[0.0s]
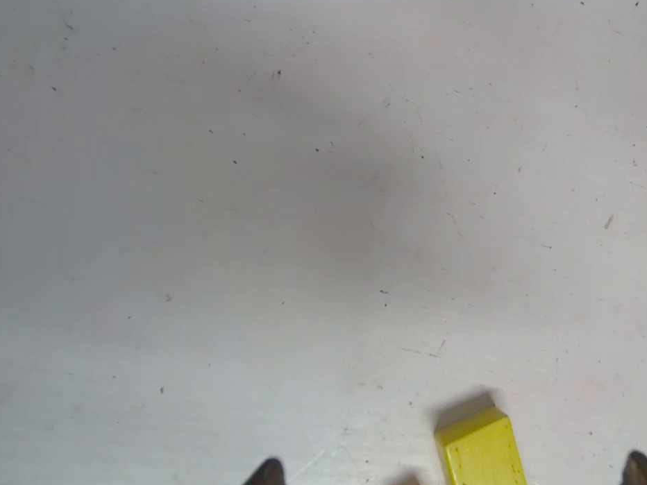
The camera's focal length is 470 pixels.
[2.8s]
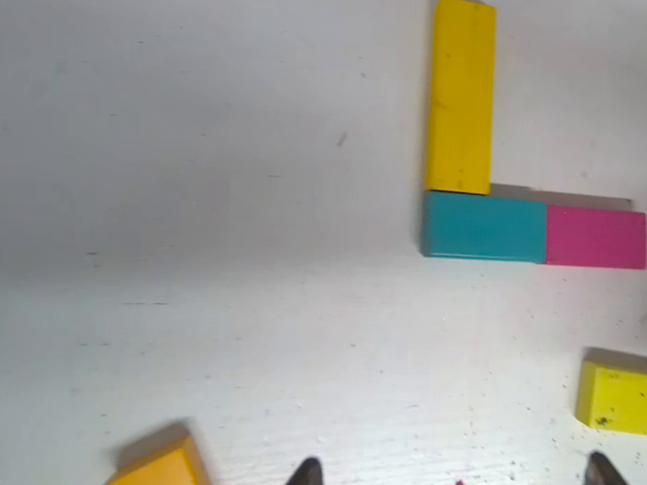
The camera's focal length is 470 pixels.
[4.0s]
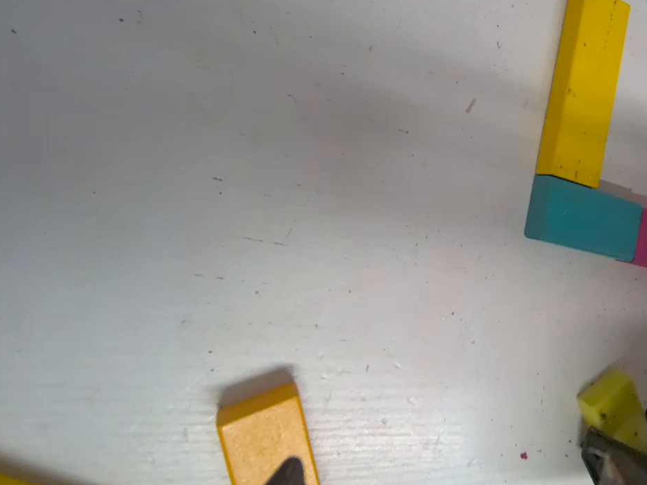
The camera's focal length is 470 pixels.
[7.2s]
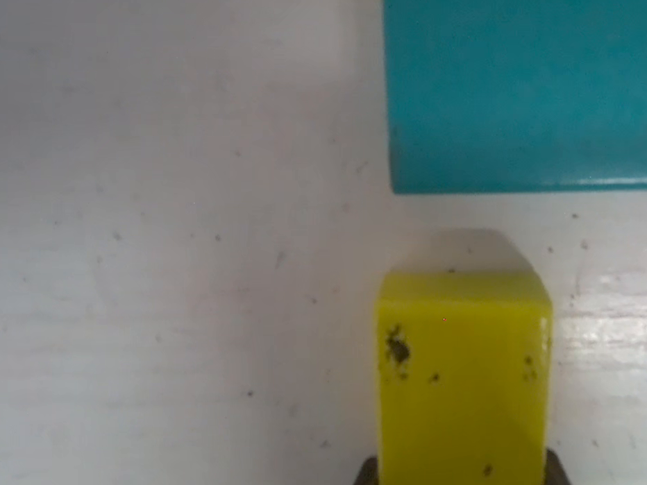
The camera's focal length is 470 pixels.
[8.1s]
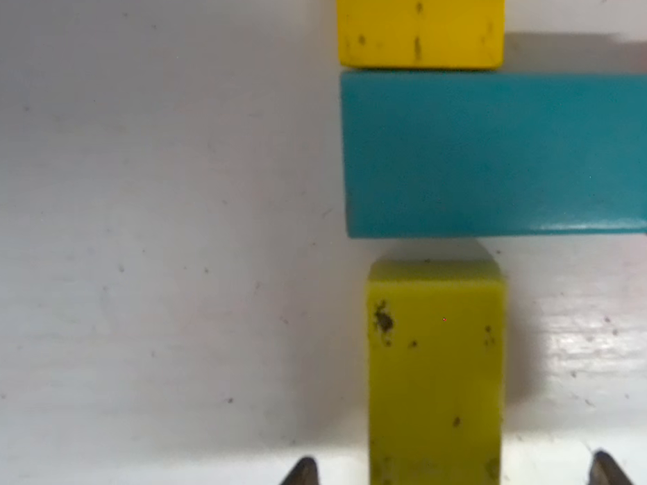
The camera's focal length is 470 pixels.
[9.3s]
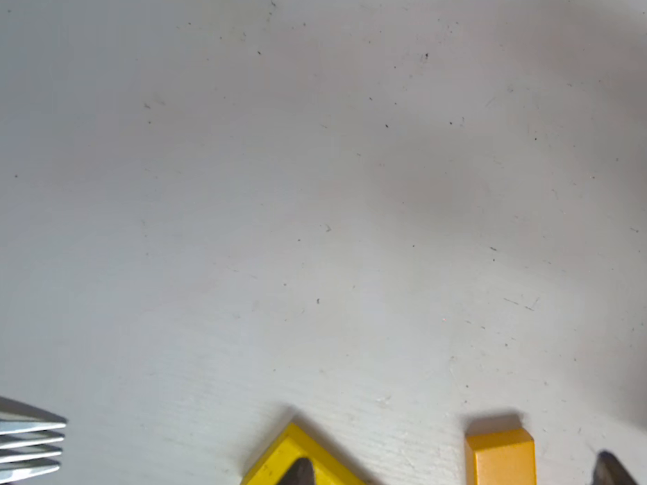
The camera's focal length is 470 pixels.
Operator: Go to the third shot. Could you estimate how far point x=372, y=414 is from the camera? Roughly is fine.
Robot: Roughly 21 cm.
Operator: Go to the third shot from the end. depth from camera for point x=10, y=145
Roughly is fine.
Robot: Roughly 9 cm.
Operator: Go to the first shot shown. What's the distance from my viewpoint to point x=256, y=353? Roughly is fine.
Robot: Roughly 19 cm.
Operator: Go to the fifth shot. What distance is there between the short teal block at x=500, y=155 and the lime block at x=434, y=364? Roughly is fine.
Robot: Roughly 4 cm.
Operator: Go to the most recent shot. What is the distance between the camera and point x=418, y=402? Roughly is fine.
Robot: Roughly 21 cm.
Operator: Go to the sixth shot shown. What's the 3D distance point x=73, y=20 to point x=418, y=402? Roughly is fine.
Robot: Roughly 21 cm.
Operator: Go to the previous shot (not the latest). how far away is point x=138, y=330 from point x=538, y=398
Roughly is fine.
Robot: Roughly 9 cm.
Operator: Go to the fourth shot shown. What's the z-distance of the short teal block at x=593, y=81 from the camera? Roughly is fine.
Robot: Roughly 5 cm.
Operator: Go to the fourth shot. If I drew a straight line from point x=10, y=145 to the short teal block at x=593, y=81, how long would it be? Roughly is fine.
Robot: Roughly 9 cm.
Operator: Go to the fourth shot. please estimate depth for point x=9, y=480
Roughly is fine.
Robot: Roughly 11 cm.
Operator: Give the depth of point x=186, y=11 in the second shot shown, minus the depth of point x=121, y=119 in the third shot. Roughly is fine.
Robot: 4 cm.
